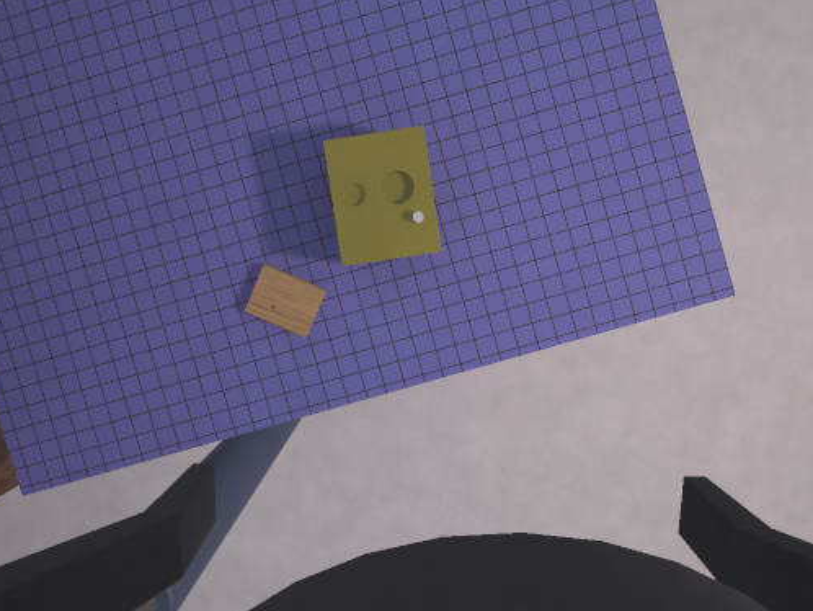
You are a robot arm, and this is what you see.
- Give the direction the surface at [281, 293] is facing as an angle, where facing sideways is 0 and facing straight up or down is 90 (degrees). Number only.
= 90
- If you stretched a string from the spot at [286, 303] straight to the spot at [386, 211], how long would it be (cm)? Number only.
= 13.8
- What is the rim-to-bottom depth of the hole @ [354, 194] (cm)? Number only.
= 0.4
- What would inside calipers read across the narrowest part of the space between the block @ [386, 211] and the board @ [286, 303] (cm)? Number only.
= 3.3
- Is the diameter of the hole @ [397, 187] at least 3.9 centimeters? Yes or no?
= no
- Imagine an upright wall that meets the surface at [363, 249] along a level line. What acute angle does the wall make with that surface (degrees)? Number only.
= 90
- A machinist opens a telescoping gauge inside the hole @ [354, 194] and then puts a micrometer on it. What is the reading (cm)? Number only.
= 1.9
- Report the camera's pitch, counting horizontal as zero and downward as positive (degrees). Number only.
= 84
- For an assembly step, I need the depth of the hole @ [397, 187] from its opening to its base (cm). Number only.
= 0.7
